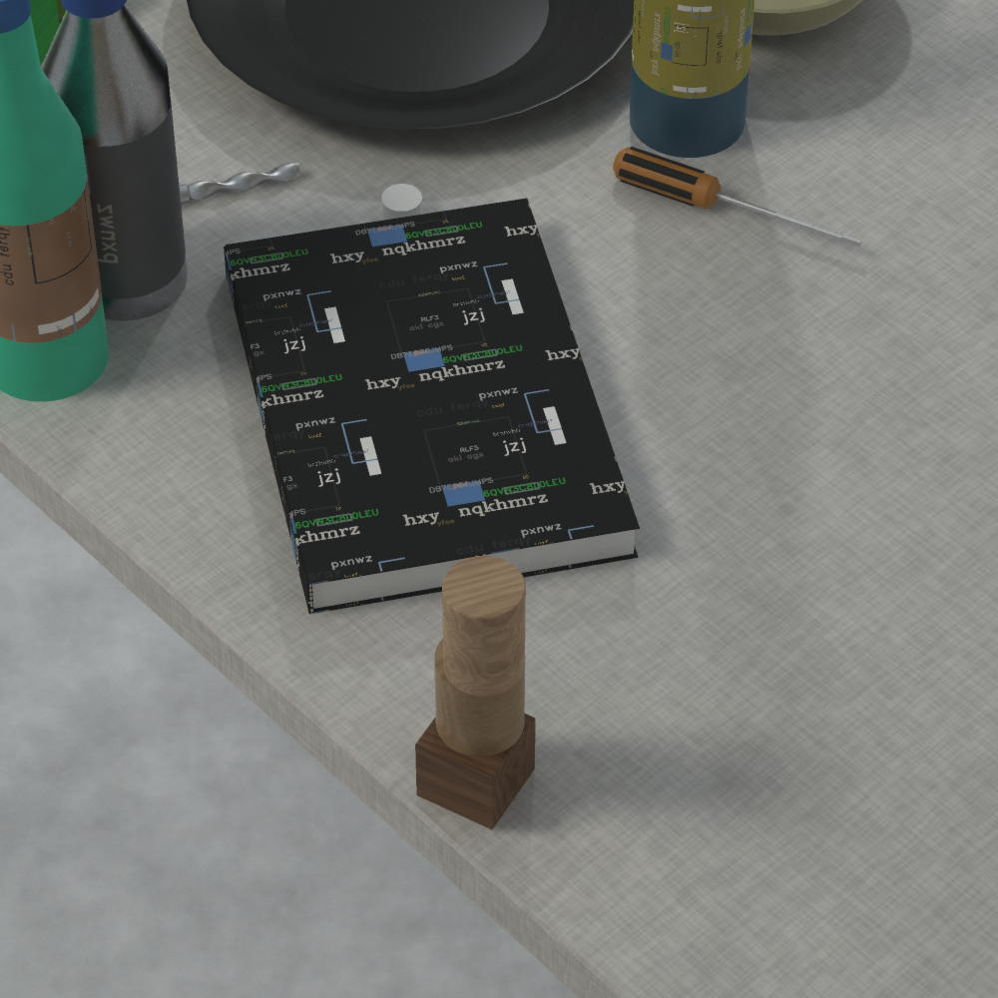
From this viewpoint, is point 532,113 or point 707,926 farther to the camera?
point 532,113

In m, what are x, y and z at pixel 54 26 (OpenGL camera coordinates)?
(-0.231, 0.245, -1.693)

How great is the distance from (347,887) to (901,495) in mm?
894

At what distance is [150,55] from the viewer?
1498 millimetres

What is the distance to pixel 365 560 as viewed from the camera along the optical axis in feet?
4.789

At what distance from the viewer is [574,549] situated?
1.478 meters

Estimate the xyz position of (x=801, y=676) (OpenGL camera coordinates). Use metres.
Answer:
(0.134, -0.078, -1.443)

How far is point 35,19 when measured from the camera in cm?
167.0

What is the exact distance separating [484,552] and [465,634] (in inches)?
6.30

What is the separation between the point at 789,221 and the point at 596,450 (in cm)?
19.4

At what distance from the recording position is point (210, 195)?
1647 millimetres

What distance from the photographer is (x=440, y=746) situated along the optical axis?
1.370 m

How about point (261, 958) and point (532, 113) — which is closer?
point (532, 113)

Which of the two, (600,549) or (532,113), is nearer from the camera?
(600,549)

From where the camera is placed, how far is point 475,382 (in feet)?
5.030

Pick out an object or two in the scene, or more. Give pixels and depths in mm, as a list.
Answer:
- cap (401, 202): 1624 mm
- screwdriver (692, 186): 1633 mm

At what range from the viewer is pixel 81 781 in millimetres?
2374

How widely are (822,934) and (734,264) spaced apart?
39.8 centimetres
